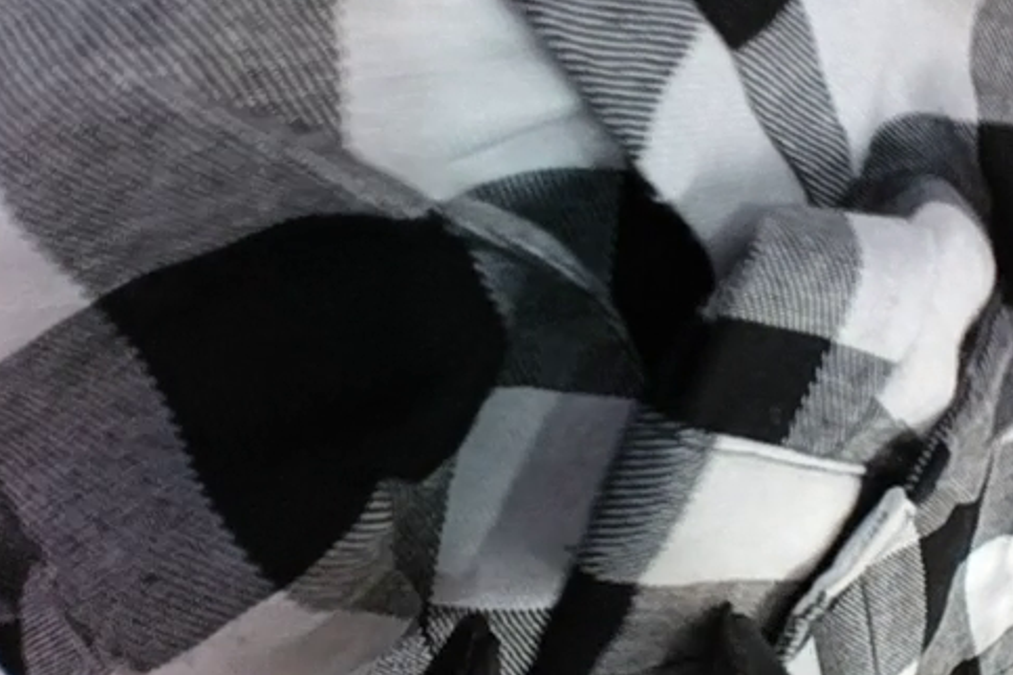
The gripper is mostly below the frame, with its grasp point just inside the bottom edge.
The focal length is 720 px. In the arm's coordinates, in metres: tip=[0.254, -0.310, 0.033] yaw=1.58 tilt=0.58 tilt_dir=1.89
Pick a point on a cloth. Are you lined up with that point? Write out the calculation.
Cloth: at (607, 202)
Where the gripper would land: (606, 643)
Gap right in the image ≈ 0.007 m
Gap up in the image ≈ 0.061 m
Image right, in the arm's axes = (cos(yaw), sin(yaw)) = (cos(1.58), sin(1.58)) = (-0.009, 1.000)
Image up, in the arm's axes = (-sin(yaw), cos(yaw)) = (-1.000, -0.009)
Move = gap right × image right + gap up × image up = 0.007 × (-0.009, 1.000) + 0.061 × (-1.000, -0.009) = (-0.061, 0.006) m
Goal = tip + move = (0.254, -0.310) + (-0.061, 0.006) = (0.193, -0.304) m
Length of the move = √((-0.061)² + 0.006²) = 0.061 m
Lined up (within 0.02 m)? 0.061 ≥ 0.02, so no
